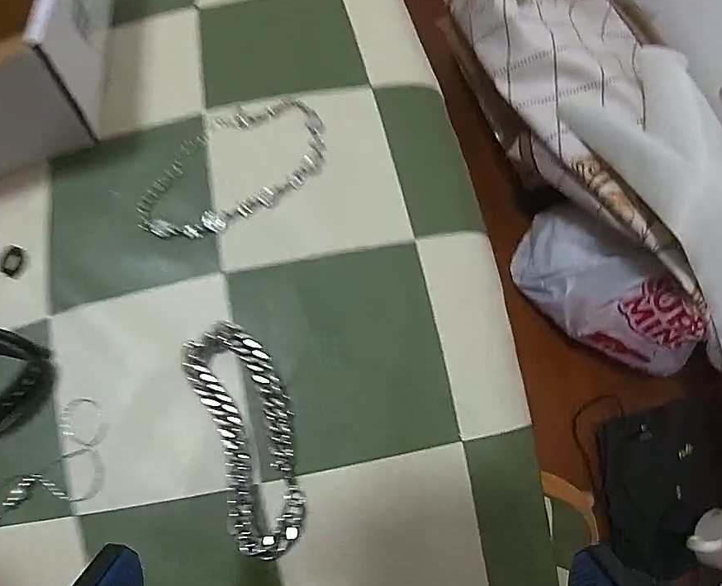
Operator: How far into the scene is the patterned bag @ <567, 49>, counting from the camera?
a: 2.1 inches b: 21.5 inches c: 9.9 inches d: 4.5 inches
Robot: b
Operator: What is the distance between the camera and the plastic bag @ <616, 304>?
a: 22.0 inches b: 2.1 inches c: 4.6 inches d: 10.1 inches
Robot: a
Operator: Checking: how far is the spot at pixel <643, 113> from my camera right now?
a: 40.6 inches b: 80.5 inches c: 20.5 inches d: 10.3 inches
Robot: c
